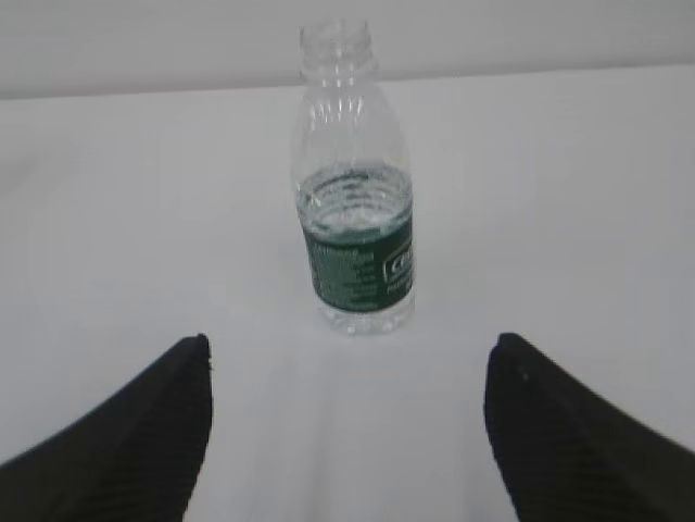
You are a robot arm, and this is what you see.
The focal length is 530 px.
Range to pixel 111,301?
It's roughly 13.9 in from the lens.
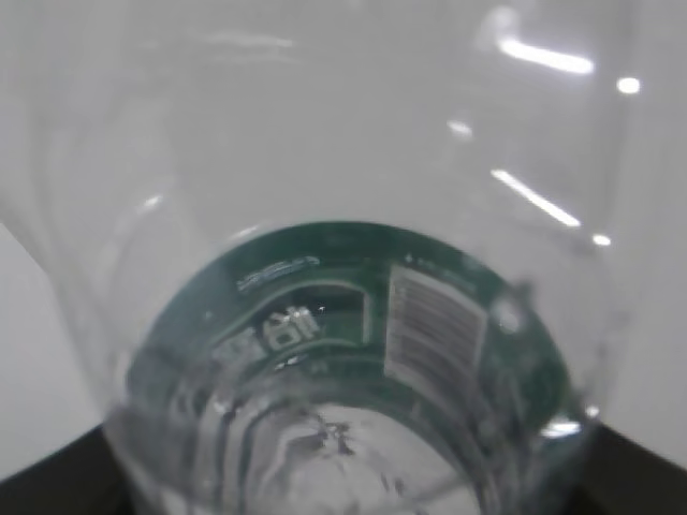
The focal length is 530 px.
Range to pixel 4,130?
It's roughly 16.3 in from the lens.
